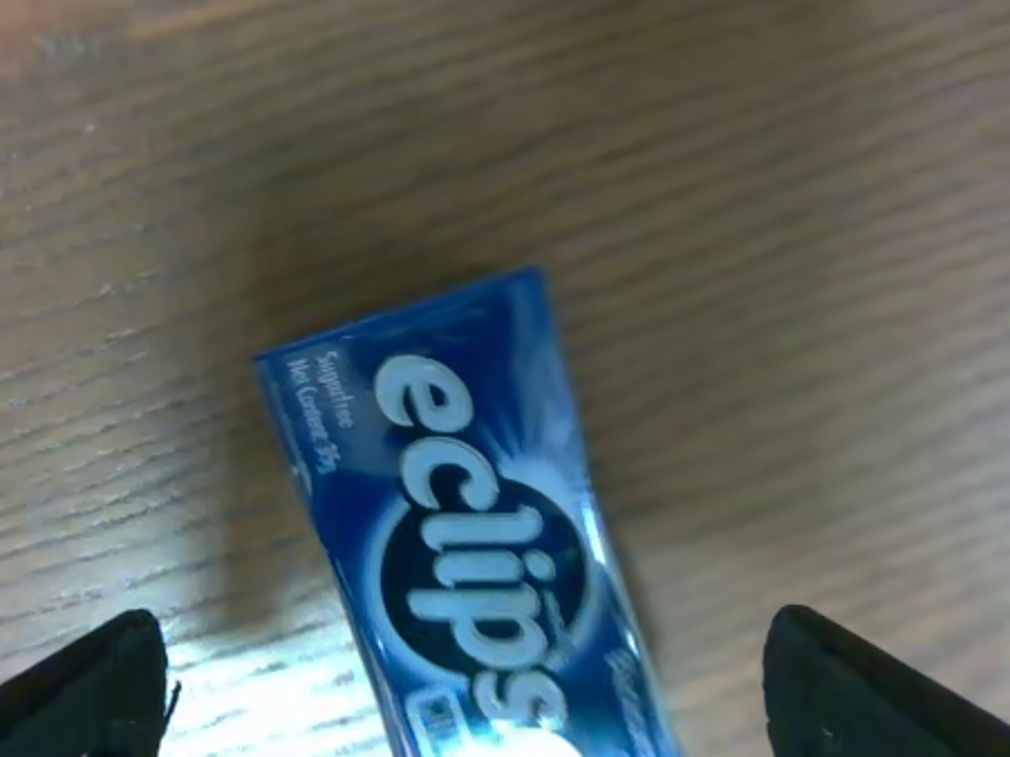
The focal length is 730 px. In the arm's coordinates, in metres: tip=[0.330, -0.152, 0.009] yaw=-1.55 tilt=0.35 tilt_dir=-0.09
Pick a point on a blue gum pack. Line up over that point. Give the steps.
Blue gum pack: at (462, 558)
Spot straight below the gripper: (453, 666)
Gap right in the image ~ 0.001 m
Gap up in the image ~ 0.015 m
Image right, in the arm's axes = (cos(yaw), sin(yaw)) = (cos(-1.55), sin(-1.55)) = (0.021, -1.000)
Image up, in the arm's axes = (-sin(yaw), cos(yaw)) = (1.000, 0.021)
Move = gap right * image right + gap up * image up = 0.001 * (0.021, -1.000) + 0.015 * (1.000, 0.021) = (0.015, -0.001) m
Goal = tip + move = (0.330, -0.152) + (0.015, -0.001) = (0.345, -0.153) m
Distance to move = sqrt(0.015**2 + (-0.001)**2) = 0.015 m
Lined up before moving (within 0.02 m)? 0.015 < 0.02, so yes
